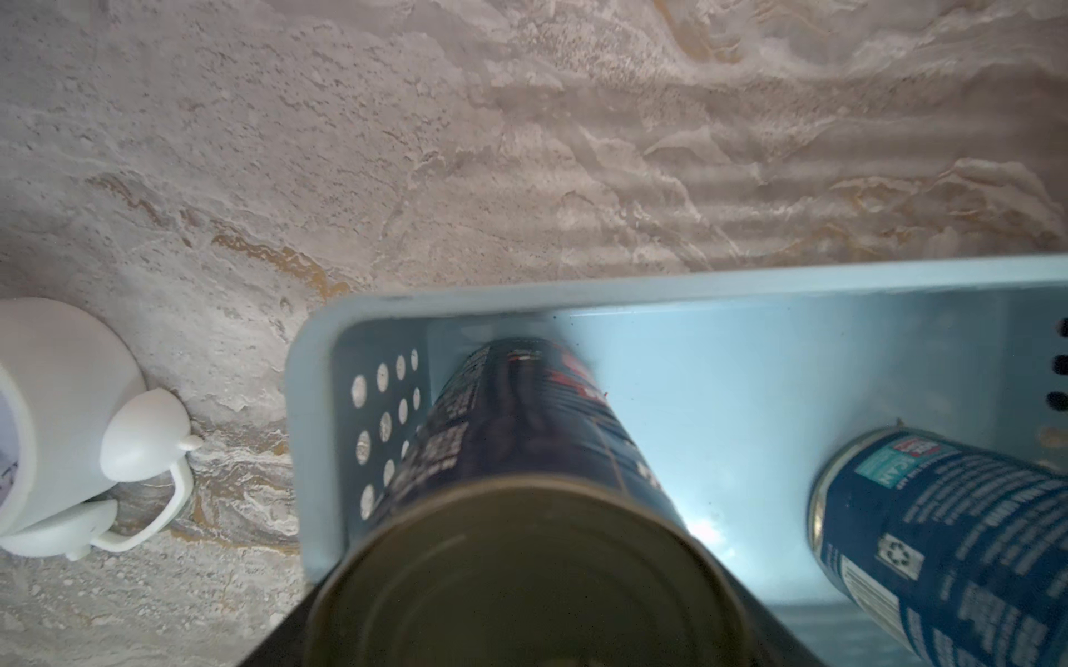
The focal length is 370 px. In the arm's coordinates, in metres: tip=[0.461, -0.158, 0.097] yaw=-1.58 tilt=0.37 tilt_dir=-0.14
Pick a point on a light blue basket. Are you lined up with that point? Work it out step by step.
Light blue basket: pixel (747, 367)
Where the gripper would land: (516, 438)
Error right in the image ≈ 0.107 m
Error up in the image ≈ 0.031 m
Image right, in the arm's axes = (cos(yaw), sin(yaw)) = (cos(-1.58), sin(-1.58)) = (-0.009, -1.000)
Image up, in the arm's axes = (-sin(yaw), cos(yaw)) = (1.000, -0.009)
Move = error right × image right + error up × image up = 0.107 × (-0.009, -1.000) + 0.031 × (1.000, -0.009) = (0.030, -0.107) m
New position = tip + move = (0.461, -0.158) + (0.030, -0.107) = (0.491, -0.265) m
Length of the move = √(0.030² + (-0.107)²) = 0.111 m
Lined up (within 0.02 m)? 0.111 ≥ 0.02, so no
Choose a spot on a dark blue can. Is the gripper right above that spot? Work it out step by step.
Dark blue can: pixel (940, 522)
Where the gripper would land: (516, 438)
Error right in the image ≈ 0.150 m
Error up in the image ≈ -0.014 m
Image right, in the arm's axes = (cos(yaw), sin(yaw)) = (cos(-1.58), sin(-1.58)) = (-0.009, -1.000)
Image up, in the arm's axes = (-sin(yaw), cos(yaw)) = (1.000, -0.009)
Move = error right × image right + error up × image up = 0.150 × (-0.009, -1.000) + (-0.014) × (1.000, -0.009) = (-0.015, -0.150) m
New position = tip + move = (0.461, -0.158) + (-0.015, -0.150) = (0.446, -0.308) m
Length of the move = √((-0.015)² + (-0.150)²) = 0.151 m
Lined up (within 0.02 m)? 0.151 ≥ 0.02, so no
